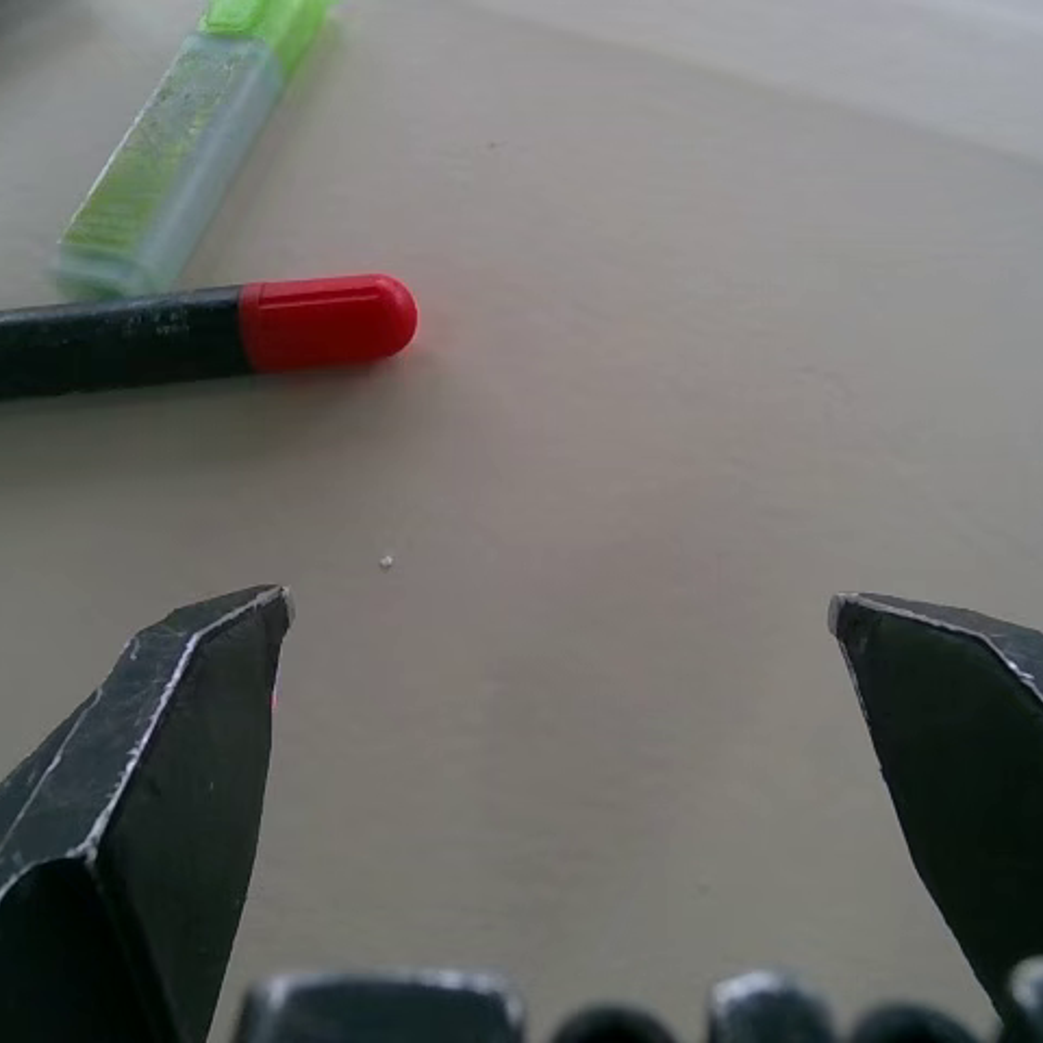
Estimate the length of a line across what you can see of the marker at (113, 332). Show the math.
Physical span ~ 1.8 cm
Endpoints: (110, 302), (119, 388)
Span in the image = sqrt((119 - 110)**2 + (388 - 302)**2) = 86 px
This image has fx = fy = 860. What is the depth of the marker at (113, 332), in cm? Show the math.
Distance from the camera = focal length * physical span / span in the image = 860 * 1.8 / 86 = 18.0 cm
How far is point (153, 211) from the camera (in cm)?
19.7
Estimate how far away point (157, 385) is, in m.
0.188
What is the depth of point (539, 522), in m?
0.166
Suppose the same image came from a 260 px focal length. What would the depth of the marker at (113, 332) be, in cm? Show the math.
Distance from the camera = focal length * physical span / span in the image = 260 * 1.8 / 86 = 5.4 cm
